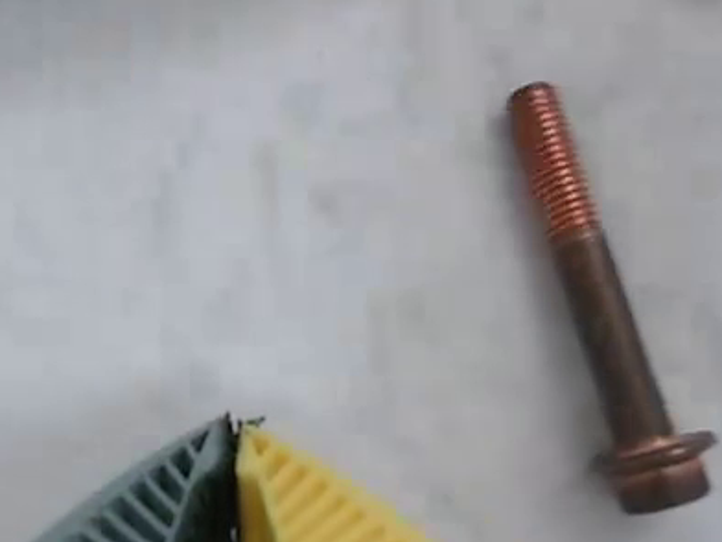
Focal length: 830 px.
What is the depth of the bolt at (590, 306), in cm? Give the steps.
Real span ≈ 7.3 cm
Edges: (506, 124), (680, 503)
Span in the image = √((680 - 506)² + (503 - 124)²) = 417 px
Depth = focal length · real span / span in the image = 830 · 7.3 / 417 = 14.5 cm
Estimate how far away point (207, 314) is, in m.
0.154
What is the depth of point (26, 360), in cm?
15.3
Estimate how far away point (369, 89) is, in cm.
16.0
